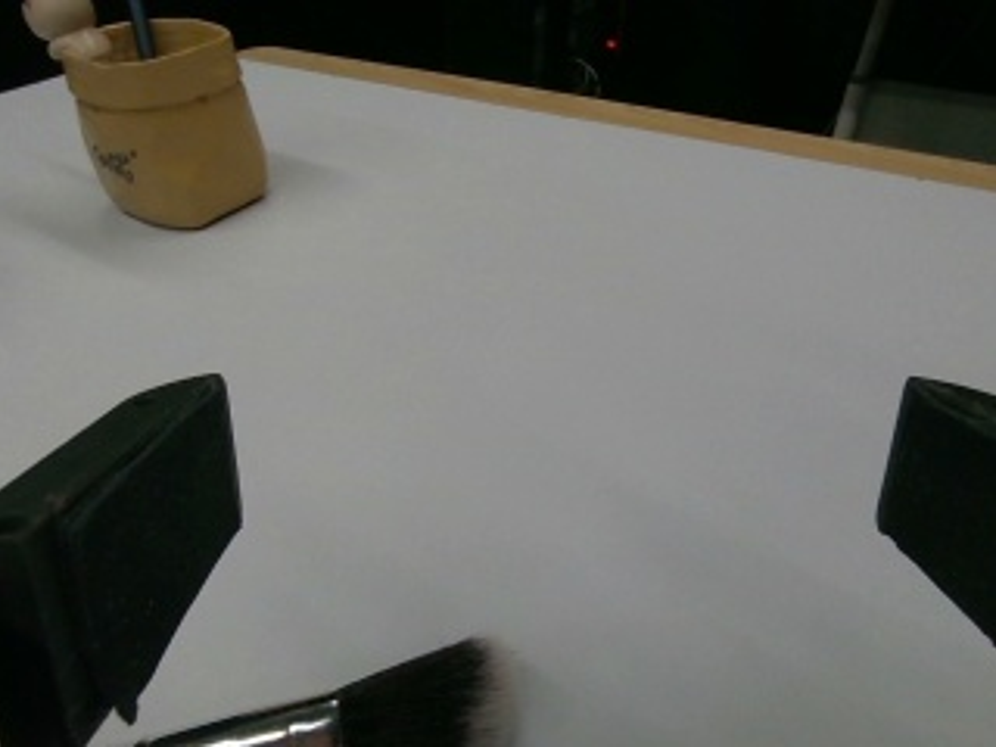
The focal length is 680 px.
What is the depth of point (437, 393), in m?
0.223
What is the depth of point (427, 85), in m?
0.530
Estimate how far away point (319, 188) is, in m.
0.355
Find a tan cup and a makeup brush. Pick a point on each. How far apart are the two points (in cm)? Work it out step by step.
Tan cup: at (169, 132), depth ≈ 29.3 cm
Makeup brush: at (431, 704), depth ≈ 13.0 cm
Offset across the image ≈ 21.3 cm
Depth offset = 29.3 - 13.0 = 16.3 cm
Distance = √(offset across the image² + depth offset²) = √(21.3² + 16.3²) = 26.8 cm
